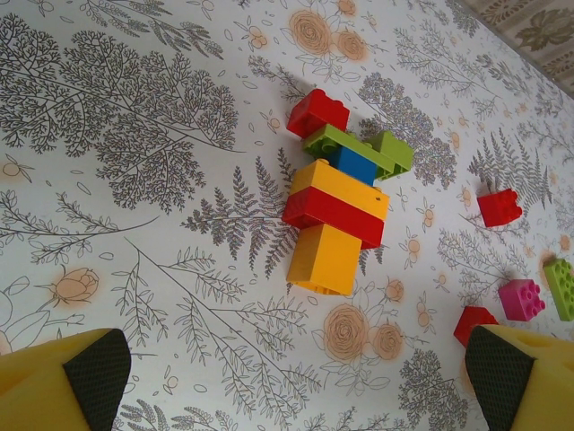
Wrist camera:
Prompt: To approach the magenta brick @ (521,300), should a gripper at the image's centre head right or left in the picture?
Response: right

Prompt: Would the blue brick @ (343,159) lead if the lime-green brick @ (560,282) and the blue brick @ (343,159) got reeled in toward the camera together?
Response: yes

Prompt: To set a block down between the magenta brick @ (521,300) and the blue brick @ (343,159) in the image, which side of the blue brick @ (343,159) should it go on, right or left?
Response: right

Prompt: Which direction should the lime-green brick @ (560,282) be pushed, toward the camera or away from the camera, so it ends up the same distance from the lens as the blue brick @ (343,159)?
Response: toward the camera

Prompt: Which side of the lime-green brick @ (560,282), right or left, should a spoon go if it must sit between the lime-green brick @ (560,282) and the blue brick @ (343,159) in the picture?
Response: left

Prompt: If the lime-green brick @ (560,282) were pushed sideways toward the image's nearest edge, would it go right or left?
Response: right

